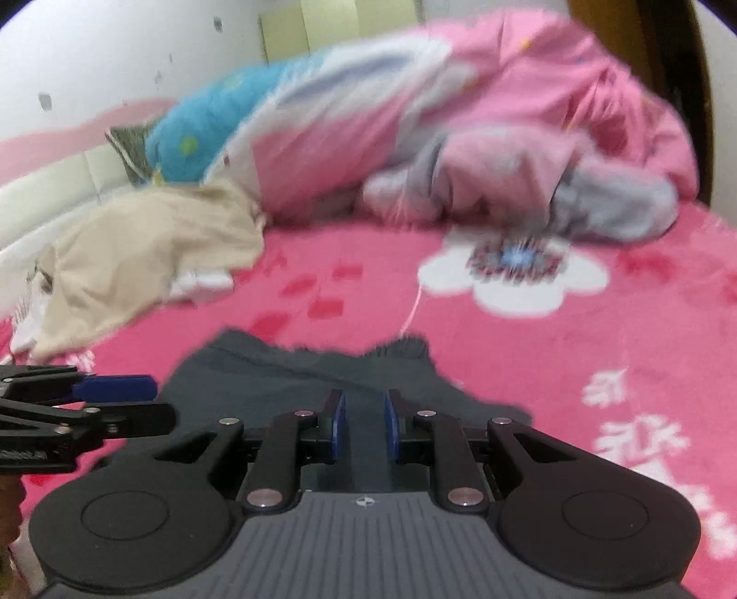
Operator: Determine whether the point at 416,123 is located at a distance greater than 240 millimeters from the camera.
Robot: Yes.
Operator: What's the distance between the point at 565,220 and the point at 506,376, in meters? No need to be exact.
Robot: 0.29 meters.
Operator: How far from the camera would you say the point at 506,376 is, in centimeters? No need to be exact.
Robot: 24 centimeters.
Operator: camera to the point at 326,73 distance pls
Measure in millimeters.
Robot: 500 millimeters.
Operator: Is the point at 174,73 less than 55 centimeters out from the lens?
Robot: No.
